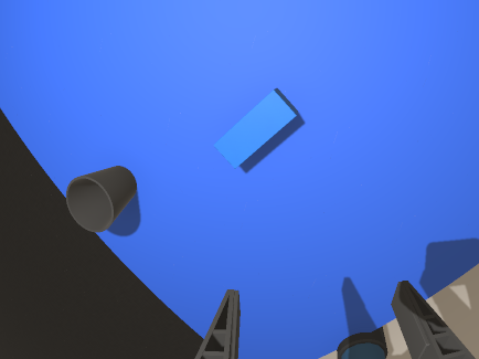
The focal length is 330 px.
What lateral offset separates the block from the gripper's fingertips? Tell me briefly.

Roughly 2.8 cm to the left for the block.

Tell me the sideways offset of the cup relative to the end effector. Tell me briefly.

Approximately 26.9 cm to the left.

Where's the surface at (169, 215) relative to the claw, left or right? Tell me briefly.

left

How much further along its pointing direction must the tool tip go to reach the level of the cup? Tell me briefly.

29.2 cm or so.

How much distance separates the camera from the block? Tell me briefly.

37.7 cm or so.

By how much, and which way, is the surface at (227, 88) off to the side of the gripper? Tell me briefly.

6.5 cm to the left.

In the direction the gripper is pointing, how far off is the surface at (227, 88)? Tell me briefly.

About 32.0 cm, forward only.

